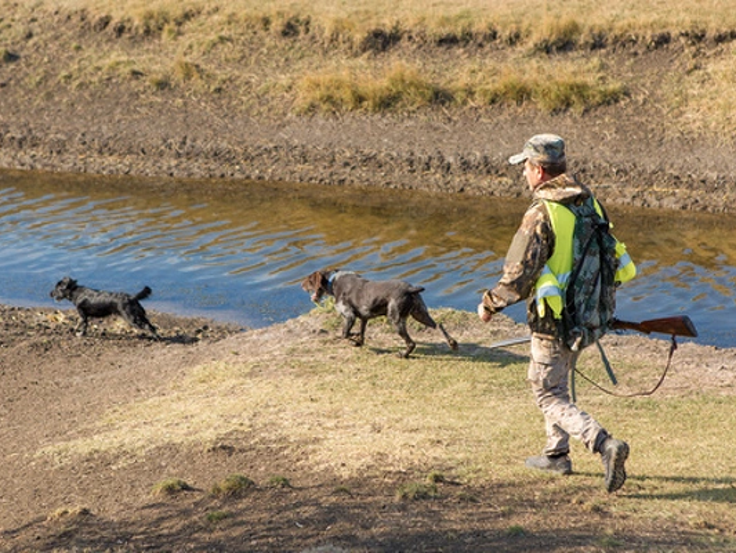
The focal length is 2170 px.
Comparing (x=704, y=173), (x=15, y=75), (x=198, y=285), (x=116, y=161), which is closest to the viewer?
(x=198, y=285)

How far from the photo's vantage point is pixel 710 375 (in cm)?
2172

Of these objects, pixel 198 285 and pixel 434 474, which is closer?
pixel 434 474

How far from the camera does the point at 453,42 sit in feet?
201

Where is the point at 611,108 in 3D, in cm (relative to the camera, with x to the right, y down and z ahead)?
(596, -411, 5329)

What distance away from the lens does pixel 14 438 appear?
764 inches

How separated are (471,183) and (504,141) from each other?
11.1ft

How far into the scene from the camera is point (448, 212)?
45338mm

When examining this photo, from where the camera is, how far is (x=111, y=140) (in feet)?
191

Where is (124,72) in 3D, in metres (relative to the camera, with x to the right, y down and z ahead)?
(-7.11, -5.96, 63.65)

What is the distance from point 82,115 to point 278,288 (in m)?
27.2

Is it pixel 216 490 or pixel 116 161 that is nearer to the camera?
pixel 216 490

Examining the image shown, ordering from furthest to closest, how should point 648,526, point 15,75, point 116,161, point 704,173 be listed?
point 15,75 > point 116,161 > point 704,173 > point 648,526

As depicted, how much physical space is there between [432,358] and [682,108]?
30828 mm

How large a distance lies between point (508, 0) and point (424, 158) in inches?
587

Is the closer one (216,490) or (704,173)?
(216,490)

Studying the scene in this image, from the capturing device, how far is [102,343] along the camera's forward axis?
27778 millimetres

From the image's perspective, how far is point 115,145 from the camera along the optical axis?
57.5 m

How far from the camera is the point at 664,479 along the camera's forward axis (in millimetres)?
14688

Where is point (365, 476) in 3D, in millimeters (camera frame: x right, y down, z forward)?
(-19, 1363, 14852)

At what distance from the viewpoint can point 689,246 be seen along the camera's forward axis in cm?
3898

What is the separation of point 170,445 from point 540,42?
141 feet

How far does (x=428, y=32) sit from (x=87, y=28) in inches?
526
